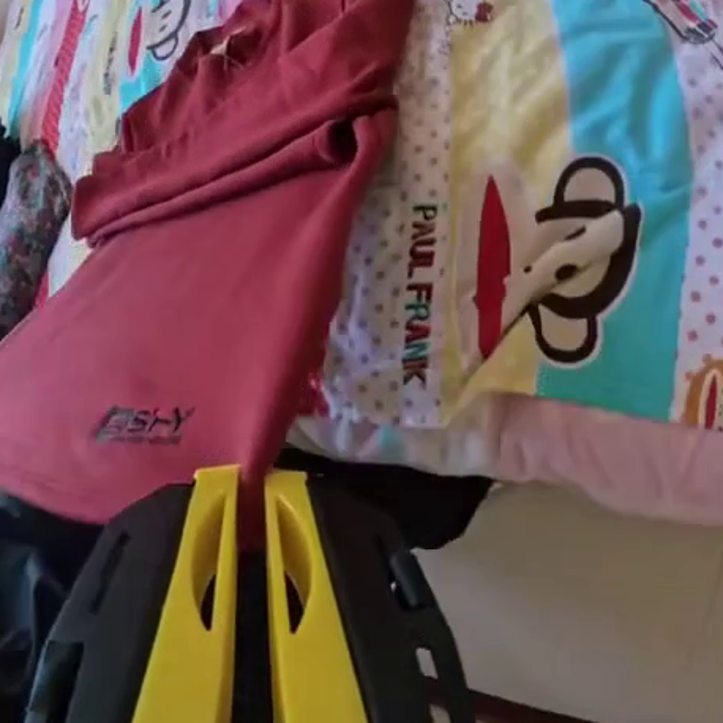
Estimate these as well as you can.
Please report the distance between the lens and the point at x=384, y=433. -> Along the camera's viewing axis, the point at x=384, y=433 is 39.9 centimeters out.
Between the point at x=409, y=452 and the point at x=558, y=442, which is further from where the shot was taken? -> Of the point at x=558, y=442 and the point at x=409, y=452, the one farther from the camera is the point at x=409, y=452.
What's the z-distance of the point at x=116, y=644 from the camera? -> The camera sees the point at x=116, y=644 at a depth of 5.4 centimeters.
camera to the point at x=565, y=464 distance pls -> Along the camera's viewing axis, the point at x=565, y=464 is 33.9 centimeters out.
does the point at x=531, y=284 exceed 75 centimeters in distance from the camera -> no
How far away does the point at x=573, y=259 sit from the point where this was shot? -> The point at x=573, y=259 lies at roughly 33.8 centimeters from the camera.
